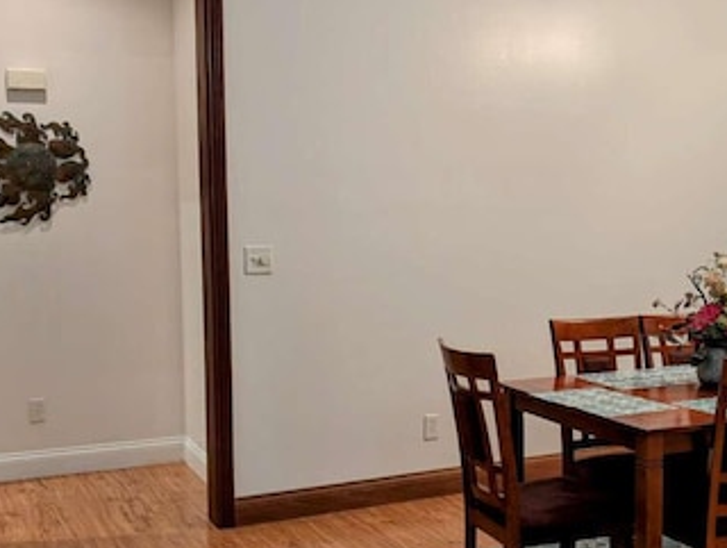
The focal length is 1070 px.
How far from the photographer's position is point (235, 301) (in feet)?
14.9

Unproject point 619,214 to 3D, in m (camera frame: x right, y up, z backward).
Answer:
(1.29, 0.30, -5.28)

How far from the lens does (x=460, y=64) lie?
4883mm

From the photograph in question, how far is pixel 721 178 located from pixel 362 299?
83.8 inches

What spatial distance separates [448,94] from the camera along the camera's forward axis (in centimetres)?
487

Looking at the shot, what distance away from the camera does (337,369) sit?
15.6ft

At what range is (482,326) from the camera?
5.01 metres

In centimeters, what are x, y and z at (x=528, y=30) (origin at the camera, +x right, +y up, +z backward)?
(78, 115, -501)

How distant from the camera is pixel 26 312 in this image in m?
5.48

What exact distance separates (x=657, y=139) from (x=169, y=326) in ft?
8.99

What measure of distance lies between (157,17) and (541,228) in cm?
227

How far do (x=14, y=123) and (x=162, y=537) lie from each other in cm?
219

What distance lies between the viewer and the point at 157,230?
18.7 feet

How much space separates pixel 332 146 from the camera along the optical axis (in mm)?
4660

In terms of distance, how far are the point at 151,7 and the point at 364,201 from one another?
5.74 ft

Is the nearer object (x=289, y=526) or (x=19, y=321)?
(x=289, y=526)

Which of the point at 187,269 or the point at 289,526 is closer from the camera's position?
the point at 289,526

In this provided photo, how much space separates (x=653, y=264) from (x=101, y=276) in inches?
112

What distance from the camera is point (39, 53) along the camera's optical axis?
5.42 metres

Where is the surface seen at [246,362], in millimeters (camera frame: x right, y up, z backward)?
(-492, -379, -4587)
